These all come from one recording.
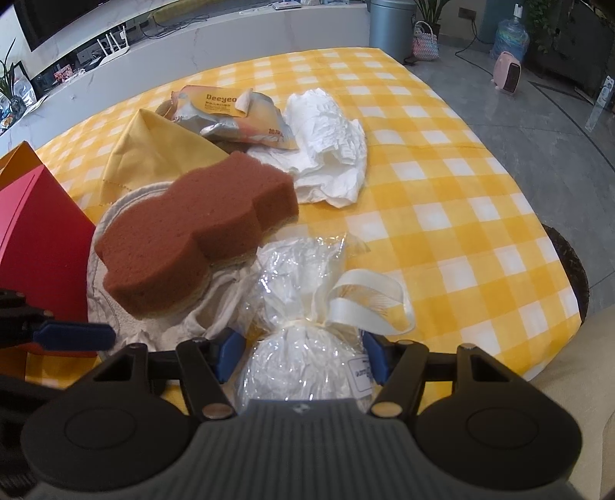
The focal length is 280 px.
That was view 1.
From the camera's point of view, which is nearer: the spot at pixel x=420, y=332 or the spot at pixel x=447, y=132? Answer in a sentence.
It looks like the spot at pixel x=420, y=332 is nearer.
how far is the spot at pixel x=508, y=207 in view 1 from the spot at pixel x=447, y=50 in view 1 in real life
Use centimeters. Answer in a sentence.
It comes to 195.9 cm.
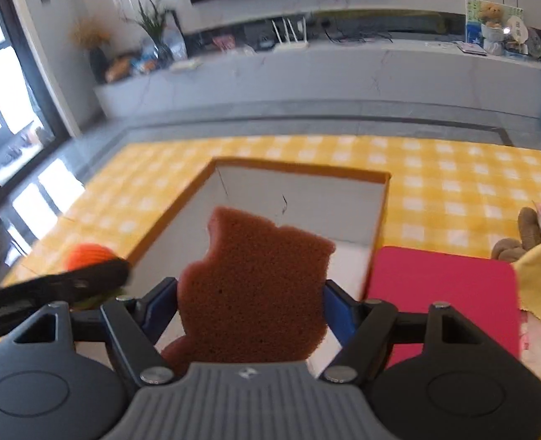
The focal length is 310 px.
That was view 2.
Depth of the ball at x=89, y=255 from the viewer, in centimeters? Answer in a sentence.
That's 16.4 cm.
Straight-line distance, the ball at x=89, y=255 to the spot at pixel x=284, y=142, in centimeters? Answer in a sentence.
They're about 46.5 cm apart.
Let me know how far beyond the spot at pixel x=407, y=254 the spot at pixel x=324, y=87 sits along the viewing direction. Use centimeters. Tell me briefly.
Approximately 134.3 cm.
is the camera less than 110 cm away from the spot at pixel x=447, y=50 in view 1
No
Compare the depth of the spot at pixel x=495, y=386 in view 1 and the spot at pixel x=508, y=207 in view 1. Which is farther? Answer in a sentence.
The more distant is the spot at pixel x=508, y=207 in view 1.
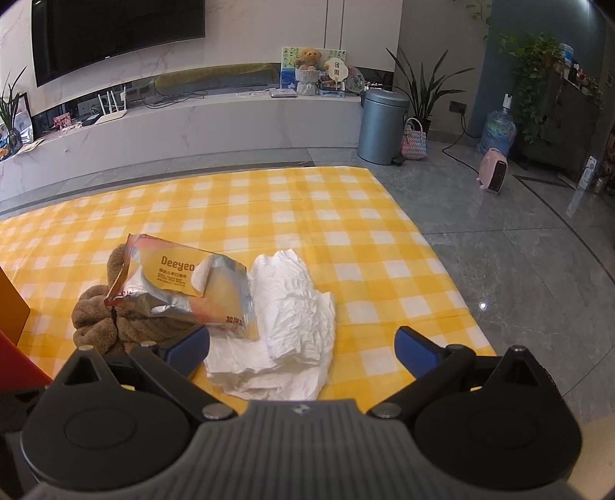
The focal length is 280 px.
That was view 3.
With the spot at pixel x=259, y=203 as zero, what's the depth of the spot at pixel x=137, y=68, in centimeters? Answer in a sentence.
The gap is 79.9 cm.
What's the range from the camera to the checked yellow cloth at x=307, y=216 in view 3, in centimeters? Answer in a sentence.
It's about 38.0 cm away.
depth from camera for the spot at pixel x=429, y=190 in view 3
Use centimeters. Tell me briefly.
Close to 128.6 cm.
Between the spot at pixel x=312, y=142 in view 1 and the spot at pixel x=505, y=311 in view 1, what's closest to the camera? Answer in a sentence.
The nearer one is the spot at pixel x=505, y=311 in view 1.
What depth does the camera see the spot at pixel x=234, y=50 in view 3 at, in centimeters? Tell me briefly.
Roughly 127.9 cm from the viewpoint.
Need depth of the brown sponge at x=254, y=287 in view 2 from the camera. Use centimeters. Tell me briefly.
Around 11.7 cm.
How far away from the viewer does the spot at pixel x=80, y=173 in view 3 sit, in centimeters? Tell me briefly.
About 131.2 cm.
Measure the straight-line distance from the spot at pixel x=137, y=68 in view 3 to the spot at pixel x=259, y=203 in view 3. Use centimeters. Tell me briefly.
Straight line: 158.5 cm.
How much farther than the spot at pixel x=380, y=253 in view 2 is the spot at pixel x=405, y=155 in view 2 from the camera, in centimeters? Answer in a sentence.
It's 26.4 cm farther away.
